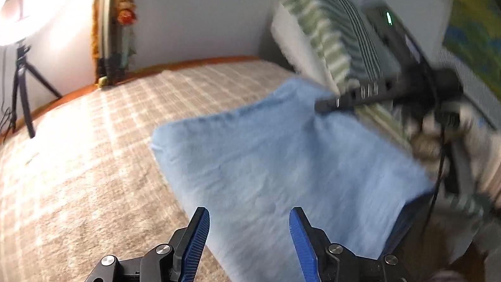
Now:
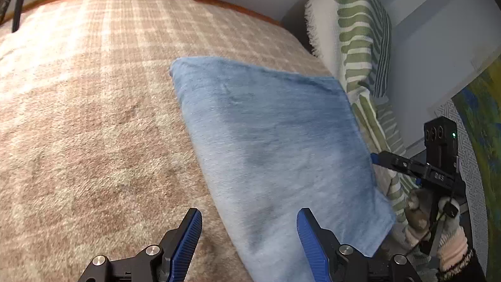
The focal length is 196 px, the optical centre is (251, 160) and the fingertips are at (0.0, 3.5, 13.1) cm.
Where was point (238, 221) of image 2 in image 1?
[231, 245]
